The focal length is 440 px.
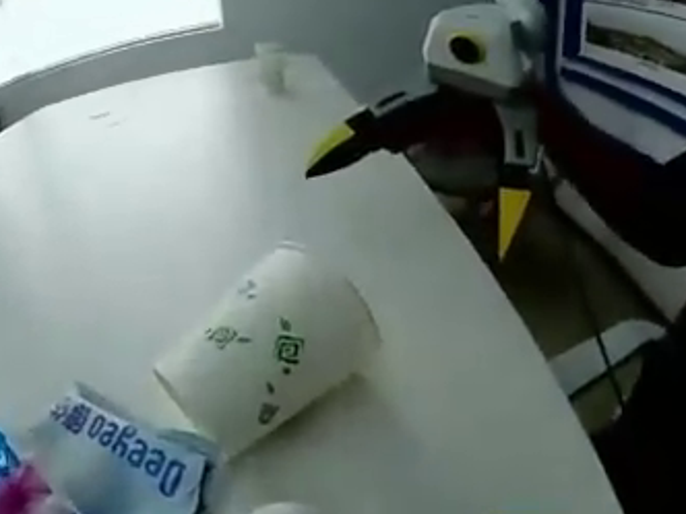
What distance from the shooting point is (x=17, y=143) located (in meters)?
0.899

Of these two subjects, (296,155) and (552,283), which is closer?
(296,155)

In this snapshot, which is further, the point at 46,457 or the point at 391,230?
the point at 391,230

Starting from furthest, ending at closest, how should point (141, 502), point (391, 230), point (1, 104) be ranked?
point (1, 104) > point (391, 230) > point (141, 502)

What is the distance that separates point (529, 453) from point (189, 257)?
27.7cm

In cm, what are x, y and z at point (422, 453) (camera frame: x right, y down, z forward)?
(3.7, 8.8, 18.2)

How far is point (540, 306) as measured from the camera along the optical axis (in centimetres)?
143.2

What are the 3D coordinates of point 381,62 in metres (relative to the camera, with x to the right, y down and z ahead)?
(0.191, -0.985, 2.053)

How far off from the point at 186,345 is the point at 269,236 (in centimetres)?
19.4

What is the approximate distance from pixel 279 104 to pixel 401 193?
17.92 inches

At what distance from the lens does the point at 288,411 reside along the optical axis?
0.173 m

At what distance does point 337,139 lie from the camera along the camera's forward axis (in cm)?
32.3

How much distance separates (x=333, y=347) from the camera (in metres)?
0.178

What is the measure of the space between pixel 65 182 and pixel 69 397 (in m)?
0.465

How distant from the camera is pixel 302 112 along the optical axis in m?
0.702

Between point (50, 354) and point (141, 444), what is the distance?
5.53 inches

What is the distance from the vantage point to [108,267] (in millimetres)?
328

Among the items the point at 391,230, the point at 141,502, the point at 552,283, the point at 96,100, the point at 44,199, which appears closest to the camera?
the point at 141,502

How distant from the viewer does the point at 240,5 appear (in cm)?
182.3

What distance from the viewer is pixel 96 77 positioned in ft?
6.179

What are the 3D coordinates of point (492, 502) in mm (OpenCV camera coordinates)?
(65, 103, 158)

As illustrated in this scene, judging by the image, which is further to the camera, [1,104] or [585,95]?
[1,104]

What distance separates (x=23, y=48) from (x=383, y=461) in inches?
102.93
